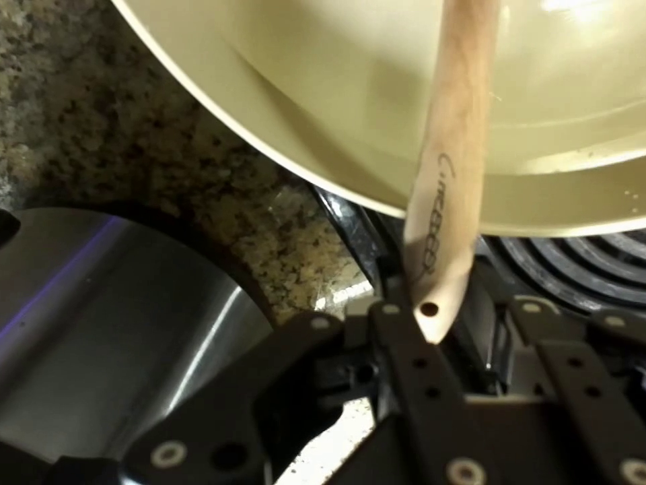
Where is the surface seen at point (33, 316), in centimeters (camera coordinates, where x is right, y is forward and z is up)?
(-12.3, 21.6, -3.2)

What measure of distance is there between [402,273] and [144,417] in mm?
133

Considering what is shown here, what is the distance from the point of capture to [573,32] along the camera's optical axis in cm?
17.2

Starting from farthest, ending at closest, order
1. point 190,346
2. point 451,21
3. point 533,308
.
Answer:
point 190,346
point 451,21
point 533,308

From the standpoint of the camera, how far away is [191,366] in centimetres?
24.7

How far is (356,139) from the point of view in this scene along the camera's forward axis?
0.19 meters

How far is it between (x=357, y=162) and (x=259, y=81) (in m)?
0.04

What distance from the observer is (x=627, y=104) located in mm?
175

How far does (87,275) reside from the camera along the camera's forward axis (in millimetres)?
244

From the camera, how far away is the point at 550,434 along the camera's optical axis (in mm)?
86

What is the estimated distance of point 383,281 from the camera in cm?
14.6

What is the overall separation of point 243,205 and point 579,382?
0.822ft

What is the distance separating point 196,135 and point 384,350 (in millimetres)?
229

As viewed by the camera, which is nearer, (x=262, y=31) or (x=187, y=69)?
(x=187, y=69)

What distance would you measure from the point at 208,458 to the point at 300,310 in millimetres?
270

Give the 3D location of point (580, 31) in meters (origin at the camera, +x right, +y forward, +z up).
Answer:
(0.092, 0.172, 0.075)

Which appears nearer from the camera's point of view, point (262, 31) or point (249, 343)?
point (262, 31)

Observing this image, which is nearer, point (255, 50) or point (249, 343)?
point (255, 50)

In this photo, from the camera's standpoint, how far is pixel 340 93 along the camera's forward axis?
0.19 meters

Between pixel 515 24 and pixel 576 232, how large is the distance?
0.08 m

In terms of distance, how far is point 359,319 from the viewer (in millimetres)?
126

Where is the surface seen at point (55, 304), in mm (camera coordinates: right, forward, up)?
(-118, 225, -27)

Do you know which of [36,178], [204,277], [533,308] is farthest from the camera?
[36,178]
